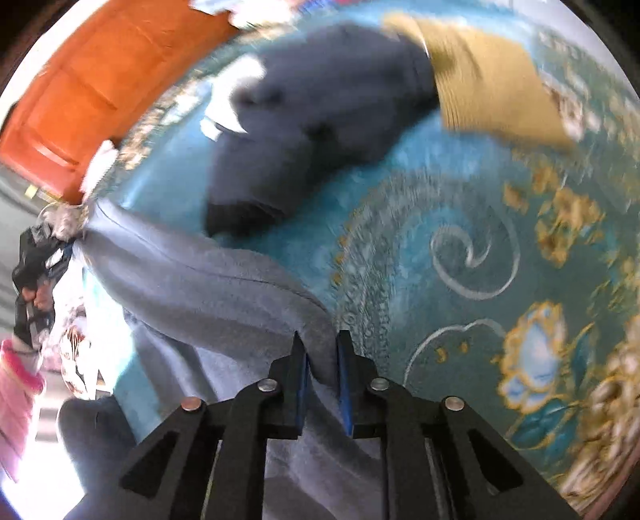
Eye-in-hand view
So how far away from us is pixel (461, 315) in this picture? -> Around 15.1 centimetres.
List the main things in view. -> Gray, dark and mustard clothes, patterned teal bedspread, orange-brown wooden panel, gripper jaws, another gripper-like device
How far back from the lens is pixel (429, 113)? -> Around 20.1 centimetres.
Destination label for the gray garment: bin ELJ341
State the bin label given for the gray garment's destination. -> ELJ341
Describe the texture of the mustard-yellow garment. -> It has a ribbed, knitted-looking texture.
I want to know how far pixel (445, 318) is from the camera. -> Around 15.5 centimetres.
Is it the dark navy garment at pixel (320, 108) or pixel (199, 209) that's closer to the camera? -> The dark navy garment at pixel (320, 108).
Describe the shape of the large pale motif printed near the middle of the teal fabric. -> It is a curling spiral, like a swirl.
